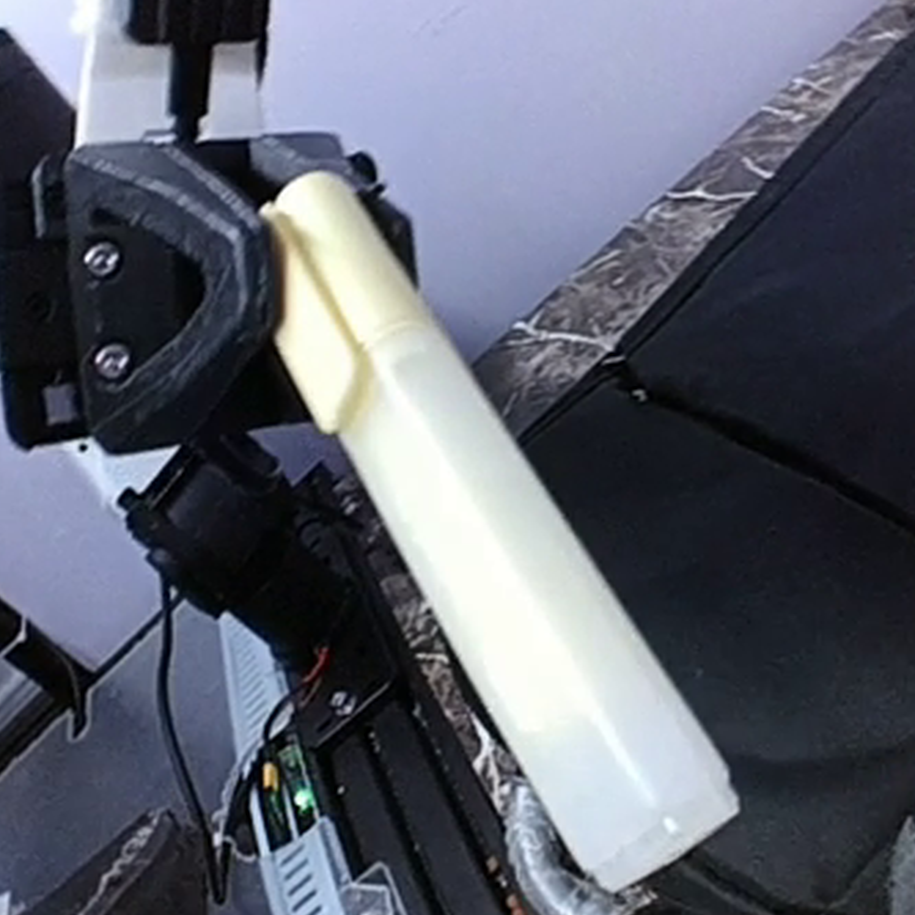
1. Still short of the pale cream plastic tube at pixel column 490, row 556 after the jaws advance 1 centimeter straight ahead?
yes
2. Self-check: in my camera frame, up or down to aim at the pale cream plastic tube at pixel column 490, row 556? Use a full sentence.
From the wrist cam's viewpoint, getting the tool on the pale cream plastic tube at pixel column 490, row 556 means going up.
